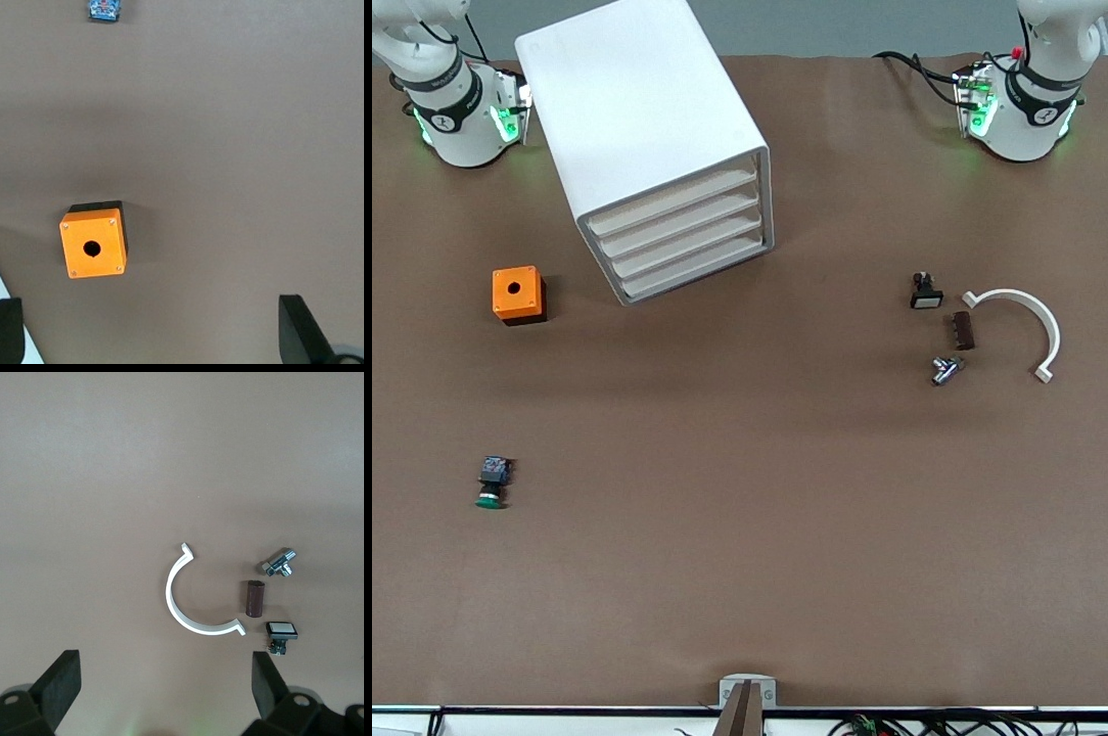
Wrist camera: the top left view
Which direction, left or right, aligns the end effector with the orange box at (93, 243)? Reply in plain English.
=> To reach the orange box at (93, 243), the hand has to go left.
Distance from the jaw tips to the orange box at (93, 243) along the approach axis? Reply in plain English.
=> Moving straight along its axis, the tool tip reaches the level of the orange box at (93, 243) after 38.7 centimeters.
